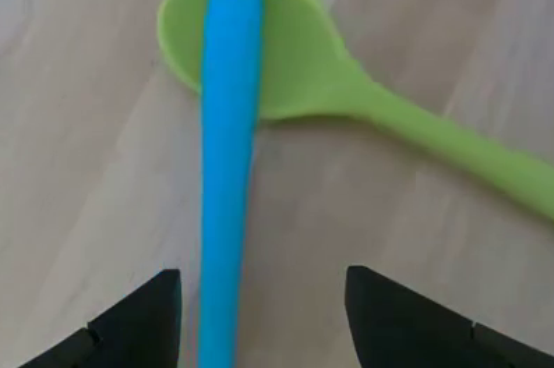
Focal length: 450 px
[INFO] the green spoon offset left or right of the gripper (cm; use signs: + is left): -2
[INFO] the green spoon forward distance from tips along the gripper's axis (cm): 5
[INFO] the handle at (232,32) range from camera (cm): 14
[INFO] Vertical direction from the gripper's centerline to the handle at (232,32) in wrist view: up
